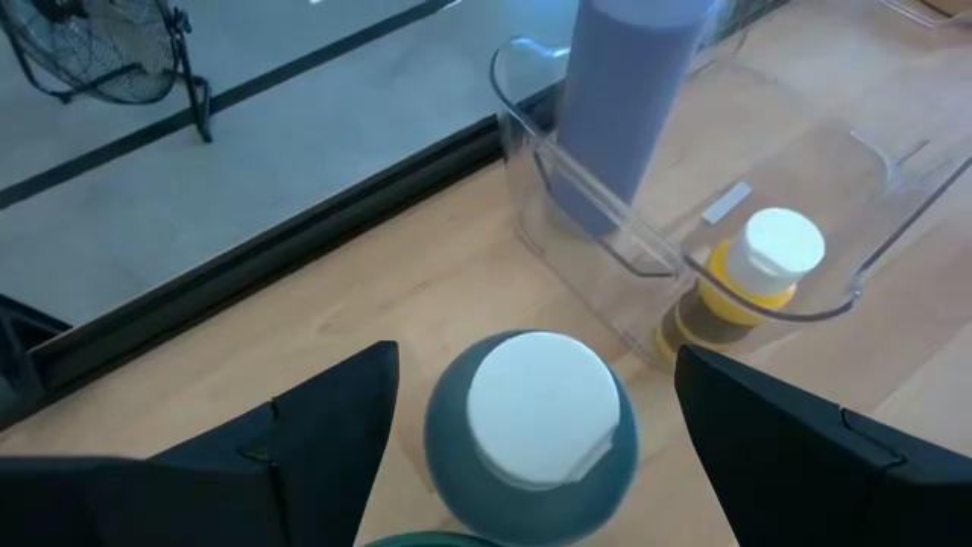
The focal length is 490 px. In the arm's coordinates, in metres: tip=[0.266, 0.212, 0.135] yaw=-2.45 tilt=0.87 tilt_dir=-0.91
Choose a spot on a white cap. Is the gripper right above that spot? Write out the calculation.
White cap: pixel (530, 418)
Spot straight below the gripper: (536, 364)
Error right in the picture ≈ -0.003 m
Error up in the picture ≈ -0.017 m
Picture right, in the arm's axes = (cos(yaw), sin(yaw)) = (cos(-2.45), sin(-2.45)) = (-0.770, -0.638)
Picture up, in the arm's axes = (-sin(yaw), cos(yaw)) = (0.638, -0.770)
Move = error right × picture right + error up × picture up = -0.003 × (-0.770, -0.638) + (-0.017) × (0.638, -0.770) = (-0.009, 0.015) m
Target = tip + move = (0.266, 0.212) + (-0.009, 0.015) = (0.257, 0.227) m
Distance to move = √((-0.009)² + 0.015²) = 0.017 m
Lined up (within 0.02 m)? 0.017 < 0.02, so yes
